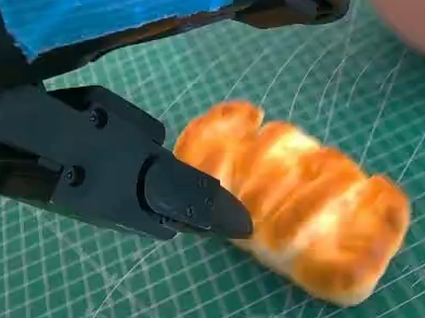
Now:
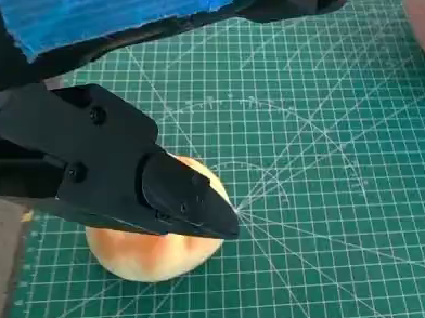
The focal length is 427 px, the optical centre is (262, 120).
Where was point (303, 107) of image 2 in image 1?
hidden
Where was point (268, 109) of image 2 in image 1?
hidden
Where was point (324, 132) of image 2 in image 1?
hidden
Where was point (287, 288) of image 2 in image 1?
out of view
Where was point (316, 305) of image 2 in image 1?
out of view
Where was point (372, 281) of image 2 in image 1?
out of view
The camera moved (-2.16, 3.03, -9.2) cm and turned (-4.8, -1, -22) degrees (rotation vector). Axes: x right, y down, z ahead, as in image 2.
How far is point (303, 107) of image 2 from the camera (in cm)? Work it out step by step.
Same point in image 1: hidden, so can't triangulate
Estimated depth ≈ 31.1 cm
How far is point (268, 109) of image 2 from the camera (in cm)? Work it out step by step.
Same point in image 1: hidden, so can't triangulate
Estimated depth ≈ 30.7 cm
